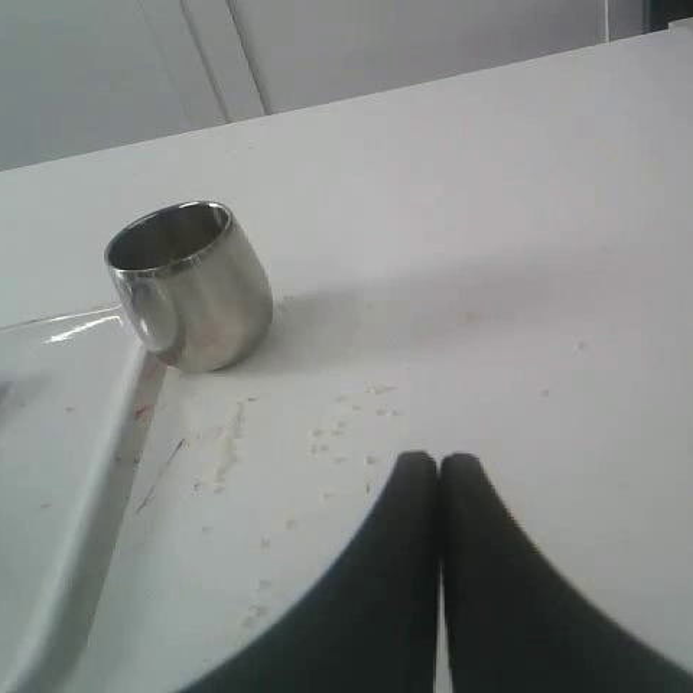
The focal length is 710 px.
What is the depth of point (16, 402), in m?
0.430
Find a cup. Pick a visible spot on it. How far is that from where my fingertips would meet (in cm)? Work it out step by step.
Where the fingertips would meet: pixel (428, 503), depth ≈ 12.0 cm
Cup: pixel (191, 282), depth ≈ 37.4 cm
Forward = object depth - fingertip depth = 37.4 - 12.0 = 25.4 cm
Right of the fingertips ≈ -12.5 cm
Down from the fingertips ≈ -4.9 cm
Distance = √(forward² + right² + down²) = √(25.4² + (-12.5)² + (-4.9)²) = 28.7 cm
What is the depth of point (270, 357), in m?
0.421
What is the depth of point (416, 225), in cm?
51.5
